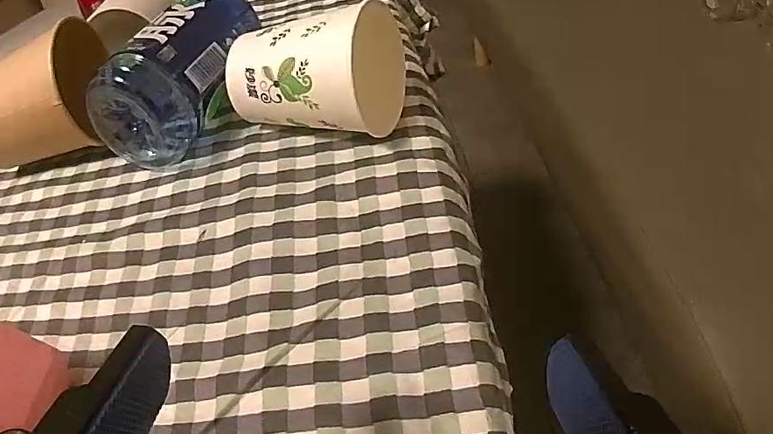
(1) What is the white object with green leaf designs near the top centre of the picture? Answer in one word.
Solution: Cup
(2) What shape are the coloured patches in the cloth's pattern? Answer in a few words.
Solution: Small squares
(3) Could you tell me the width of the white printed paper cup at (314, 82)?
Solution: 5.8 centimeters.
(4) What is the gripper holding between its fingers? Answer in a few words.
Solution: Nothing, it is empty
